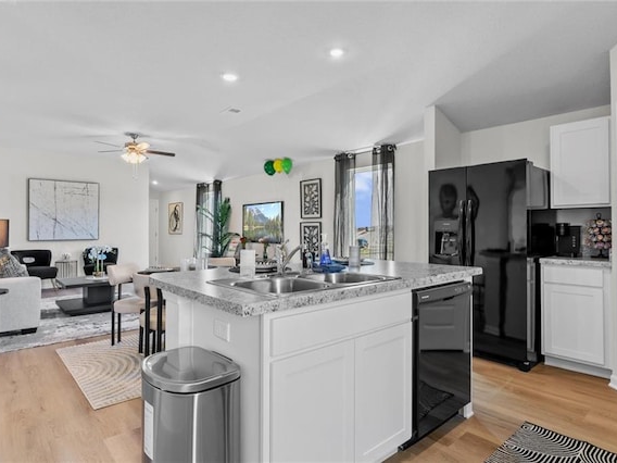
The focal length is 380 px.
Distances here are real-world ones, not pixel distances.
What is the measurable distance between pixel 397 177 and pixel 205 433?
4911mm

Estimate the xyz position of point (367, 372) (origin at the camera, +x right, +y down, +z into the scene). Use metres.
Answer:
(0.28, 0.67, 1.81)

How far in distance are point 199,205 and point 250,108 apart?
5849 mm

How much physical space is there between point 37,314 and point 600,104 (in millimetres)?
6343

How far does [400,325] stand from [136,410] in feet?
6.02

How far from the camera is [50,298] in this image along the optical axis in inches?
250

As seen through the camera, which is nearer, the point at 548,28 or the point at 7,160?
the point at 548,28

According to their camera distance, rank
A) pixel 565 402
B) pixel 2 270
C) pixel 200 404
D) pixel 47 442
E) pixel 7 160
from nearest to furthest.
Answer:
pixel 200 404, pixel 47 442, pixel 565 402, pixel 2 270, pixel 7 160

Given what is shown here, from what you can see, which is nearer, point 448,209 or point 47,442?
point 47,442

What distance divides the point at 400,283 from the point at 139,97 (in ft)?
12.6

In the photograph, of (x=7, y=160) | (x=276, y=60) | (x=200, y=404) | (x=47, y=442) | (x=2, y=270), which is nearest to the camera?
(x=200, y=404)

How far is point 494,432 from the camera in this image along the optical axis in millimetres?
2278

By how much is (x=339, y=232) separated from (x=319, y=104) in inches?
89.3

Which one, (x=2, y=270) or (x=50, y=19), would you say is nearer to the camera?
(x=50, y=19)

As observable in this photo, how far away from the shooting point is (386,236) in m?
5.65

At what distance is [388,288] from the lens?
6.19ft

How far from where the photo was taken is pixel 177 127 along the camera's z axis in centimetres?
564

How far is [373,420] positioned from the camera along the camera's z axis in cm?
183

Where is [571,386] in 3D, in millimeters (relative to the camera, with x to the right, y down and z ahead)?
(2069, 1215, 2968)

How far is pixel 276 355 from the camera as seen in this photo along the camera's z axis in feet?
4.81

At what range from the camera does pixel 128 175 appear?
321 inches

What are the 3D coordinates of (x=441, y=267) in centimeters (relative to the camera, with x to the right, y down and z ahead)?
(92, 25, 262)

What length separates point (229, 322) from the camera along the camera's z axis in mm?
1627
